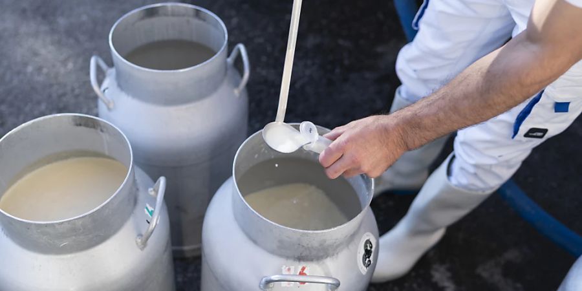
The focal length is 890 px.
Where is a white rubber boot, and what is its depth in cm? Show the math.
Location: (423, 224)
Edges: (372, 281), (456, 187)
Size in pixels = √((456 − 372)² + (281 − 187)²) = 126 px
Real size ≈ 23.9 cm
Distance from the camera = focal length × real size ÷ size in pixels = 890 × 23.9 ÷ 126 = 168.8 cm
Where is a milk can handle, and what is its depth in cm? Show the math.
Location: (157, 212)
Edges: (142, 249), (163, 176)
Size in pixels = √((163 − 142)² + (249 − 176)²) = 76 px
Real size ≈ 11.2 cm
Distance from the camera = focal length × real size ÷ size in pixels = 890 × 11.2 ÷ 76 = 131.2 cm
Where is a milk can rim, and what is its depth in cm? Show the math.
Location: (285, 227)
Edges: (232, 169), (355, 219)
Size in pixels = √((355 − 232)² + (219 − 169)²) = 133 px
Real size ≈ 18.8 cm
Distance from the camera = focal length × real size ÷ size in pixels = 890 × 18.8 ÷ 133 = 125.8 cm
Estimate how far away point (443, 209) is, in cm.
163.3
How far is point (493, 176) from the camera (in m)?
1.53
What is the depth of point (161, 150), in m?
1.50
